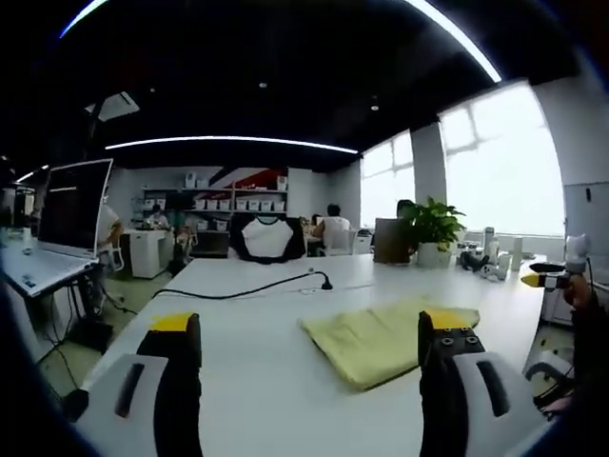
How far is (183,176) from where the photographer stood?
460.9 cm

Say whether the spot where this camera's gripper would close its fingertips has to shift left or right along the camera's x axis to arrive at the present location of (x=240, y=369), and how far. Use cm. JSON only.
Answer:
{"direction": "left", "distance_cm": 10.2}

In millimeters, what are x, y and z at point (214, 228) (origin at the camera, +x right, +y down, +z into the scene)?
(-2508, 47, 4748)

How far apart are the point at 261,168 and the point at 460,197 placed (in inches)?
190.78

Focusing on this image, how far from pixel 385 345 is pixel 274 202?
5.132 meters

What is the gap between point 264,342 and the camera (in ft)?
1.016

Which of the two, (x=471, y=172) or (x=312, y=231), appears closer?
(x=471, y=172)

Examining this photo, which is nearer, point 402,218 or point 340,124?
point 402,218

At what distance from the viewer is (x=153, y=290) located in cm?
197.6

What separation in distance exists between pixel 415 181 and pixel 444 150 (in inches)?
29.61

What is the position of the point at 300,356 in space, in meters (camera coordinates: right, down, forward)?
(-0.019, 0.211, 0.275)

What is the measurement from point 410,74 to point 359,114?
128.5cm

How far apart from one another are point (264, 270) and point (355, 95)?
2.725 metres

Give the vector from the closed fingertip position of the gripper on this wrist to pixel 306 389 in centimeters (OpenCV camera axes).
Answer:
(-0.4, 16.2, 7.1)

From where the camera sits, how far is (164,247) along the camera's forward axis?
3047mm

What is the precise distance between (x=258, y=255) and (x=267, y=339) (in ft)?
2.814

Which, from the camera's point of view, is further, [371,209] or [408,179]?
[371,209]

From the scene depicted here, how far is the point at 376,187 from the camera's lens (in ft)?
13.323

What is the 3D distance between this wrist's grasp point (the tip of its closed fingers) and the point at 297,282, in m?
0.606

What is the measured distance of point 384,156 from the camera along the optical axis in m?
3.753

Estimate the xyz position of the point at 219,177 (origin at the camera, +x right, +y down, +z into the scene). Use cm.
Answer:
(-254.7, -134.0, 499.8)

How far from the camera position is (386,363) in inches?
9.35

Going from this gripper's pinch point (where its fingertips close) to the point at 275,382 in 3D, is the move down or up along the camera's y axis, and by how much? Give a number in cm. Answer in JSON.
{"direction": "down", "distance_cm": 16.1}

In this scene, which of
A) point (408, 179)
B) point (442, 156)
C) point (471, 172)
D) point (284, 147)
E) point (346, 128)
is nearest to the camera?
point (471, 172)

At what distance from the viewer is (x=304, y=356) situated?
275 millimetres

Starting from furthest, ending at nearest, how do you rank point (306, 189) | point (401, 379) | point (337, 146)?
point (306, 189), point (337, 146), point (401, 379)

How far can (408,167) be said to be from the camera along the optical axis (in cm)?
312.2
